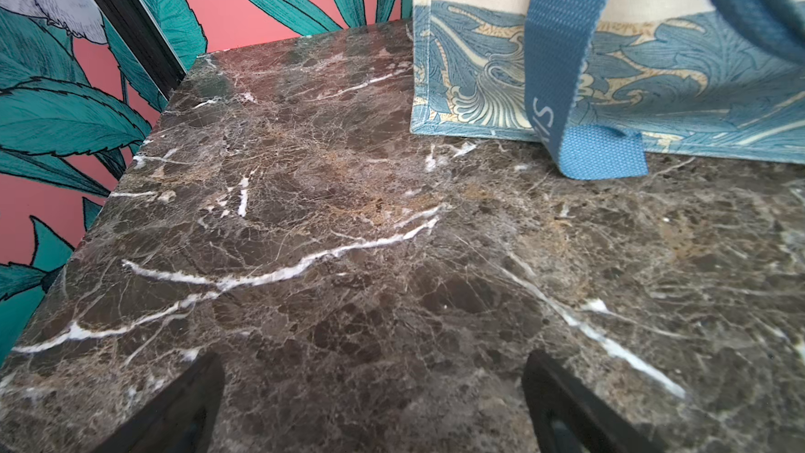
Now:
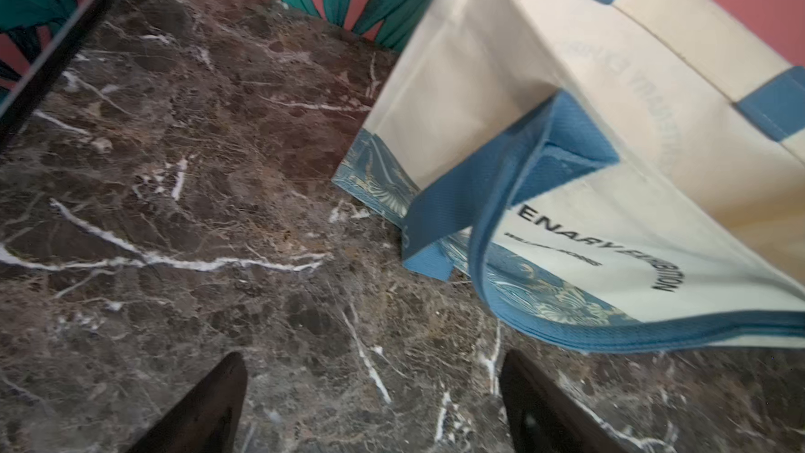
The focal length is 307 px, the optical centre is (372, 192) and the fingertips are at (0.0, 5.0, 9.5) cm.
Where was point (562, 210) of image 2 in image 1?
out of view
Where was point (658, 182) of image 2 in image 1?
out of view
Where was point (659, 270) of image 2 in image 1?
out of view
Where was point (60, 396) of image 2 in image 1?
out of view
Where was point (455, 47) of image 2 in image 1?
out of view
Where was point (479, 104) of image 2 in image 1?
out of view
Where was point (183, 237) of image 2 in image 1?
[258, 249]
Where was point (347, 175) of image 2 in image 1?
[426, 116]
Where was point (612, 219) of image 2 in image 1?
out of view
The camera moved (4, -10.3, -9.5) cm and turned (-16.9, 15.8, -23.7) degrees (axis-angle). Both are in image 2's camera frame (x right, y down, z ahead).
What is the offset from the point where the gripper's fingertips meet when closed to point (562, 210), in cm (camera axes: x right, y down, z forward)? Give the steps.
Same point in image 1: out of view, so can't triangulate
Depth by eye ≈ 17.2 cm
Right of the camera = (x − centre x) × depth / focal length = (562 − 372) × 17.2 / 307 = 10.6 cm
Down from the camera = (y − centre y) × depth / focal length = (210 − 192) × 17.2 / 307 = 1.0 cm
From the fingertips = (right, down, depth) − fingertips = (10.6, 1.0, 17.2) − (0.0, 5.0, 9.5) = (10.6, -4.0, 7.7) cm
If I closed now, would that point be between the fingertips? no
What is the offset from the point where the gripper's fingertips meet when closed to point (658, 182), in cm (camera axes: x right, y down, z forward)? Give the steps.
Same point in image 1: out of view, so can't triangulate
Depth by eye ≈ 13.0 cm
Right of the camera = (x − centre x) × depth / focal length = (658 − 372) × 13.0 / 307 = 12.1 cm
Down from the camera = (y − centre y) × depth / focal length = (182 − 192) × 13.0 / 307 = -0.4 cm
From the fingertips = (right, down, depth) − fingertips = (12.1, -0.4, 13.0) − (0.0, 5.0, 9.5) = (12.1, -5.4, 3.5) cm
If I closed now, would that point be between the fingertips? no
